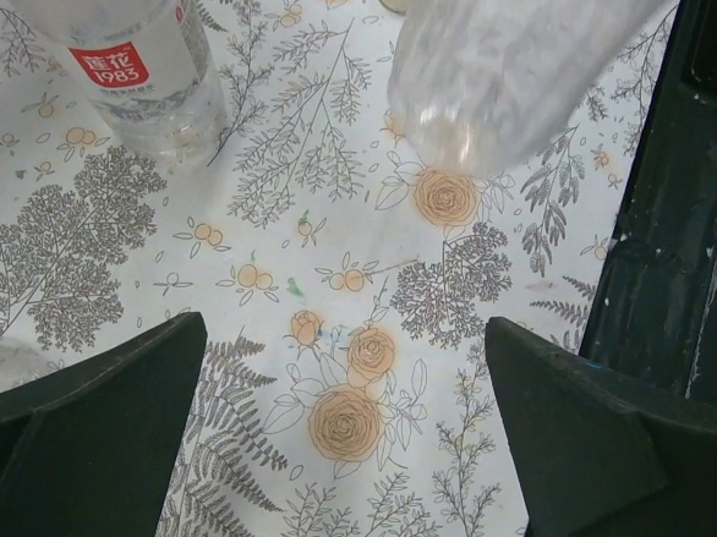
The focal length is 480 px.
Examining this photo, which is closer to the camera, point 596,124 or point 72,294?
point 72,294

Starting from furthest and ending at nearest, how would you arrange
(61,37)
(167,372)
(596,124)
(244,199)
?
(596,124), (244,199), (61,37), (167,372)

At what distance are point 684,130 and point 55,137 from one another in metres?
0.41

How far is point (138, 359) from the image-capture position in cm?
10.4

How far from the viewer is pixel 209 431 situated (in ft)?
0.83

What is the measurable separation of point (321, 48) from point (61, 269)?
0.674 ft

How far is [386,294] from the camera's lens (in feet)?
0.92

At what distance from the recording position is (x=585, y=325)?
11.42 inches

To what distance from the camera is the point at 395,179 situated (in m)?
0.29

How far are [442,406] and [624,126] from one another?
0.733ft

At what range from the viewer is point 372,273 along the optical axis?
28.1 centimetres

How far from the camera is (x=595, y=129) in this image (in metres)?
0.32

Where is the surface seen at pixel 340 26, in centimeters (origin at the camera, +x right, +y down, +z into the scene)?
(-1.2, -15.9, 31.3)

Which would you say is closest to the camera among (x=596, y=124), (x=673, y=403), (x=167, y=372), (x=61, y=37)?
(x=673, y=403)

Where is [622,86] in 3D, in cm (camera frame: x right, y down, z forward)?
(18.0, -12.5, 32.9)

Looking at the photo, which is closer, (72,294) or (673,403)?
(673,403)

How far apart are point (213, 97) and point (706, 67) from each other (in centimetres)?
33.3

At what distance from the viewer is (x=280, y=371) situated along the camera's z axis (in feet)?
0.86

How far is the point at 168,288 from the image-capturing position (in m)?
0.27

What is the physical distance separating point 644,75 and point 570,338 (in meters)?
0.20

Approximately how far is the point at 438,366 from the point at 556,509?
0.564 feet

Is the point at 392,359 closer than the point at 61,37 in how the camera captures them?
No

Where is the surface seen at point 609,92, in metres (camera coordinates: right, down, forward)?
(0.171, -0.120, 0.327)
